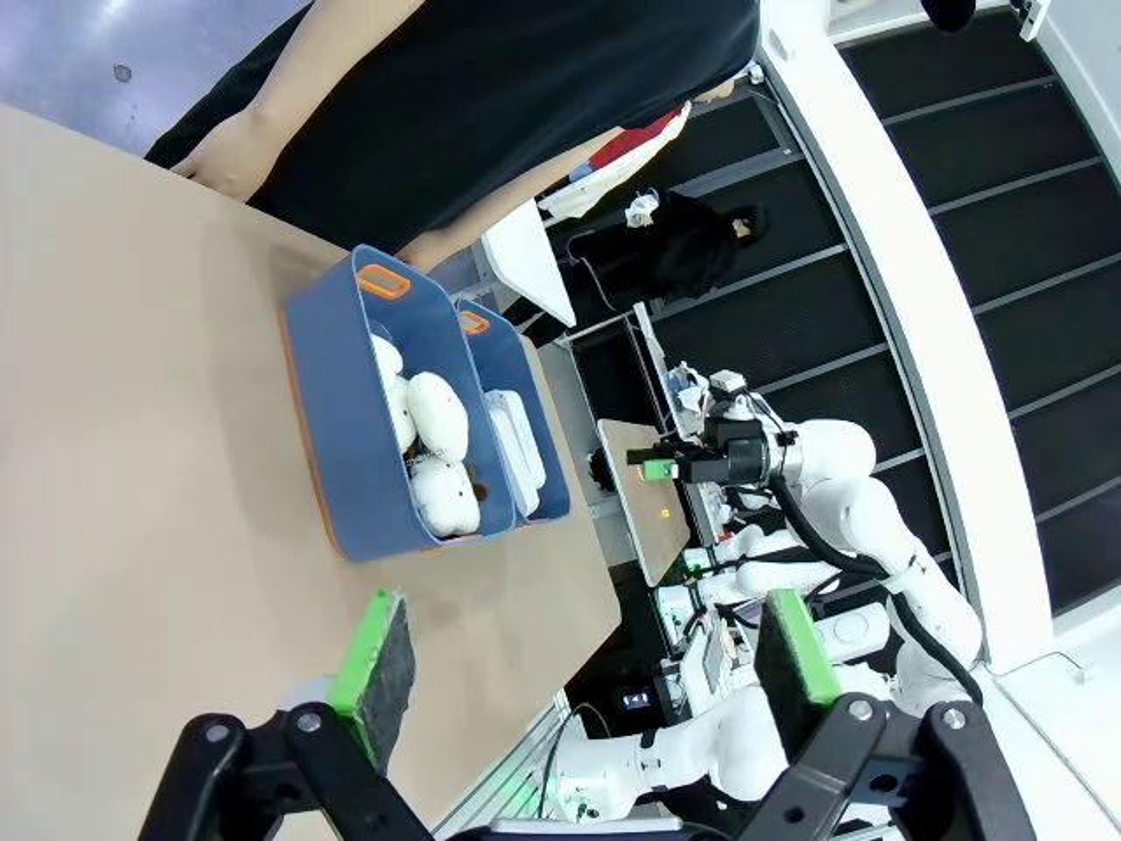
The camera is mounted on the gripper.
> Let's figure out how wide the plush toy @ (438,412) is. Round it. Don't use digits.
Five centimetres.
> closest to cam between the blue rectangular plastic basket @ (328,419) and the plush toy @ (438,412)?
The blue rectangular plastic basket.
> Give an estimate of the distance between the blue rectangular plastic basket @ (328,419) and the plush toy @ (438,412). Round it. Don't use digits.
Twelve centimetres.
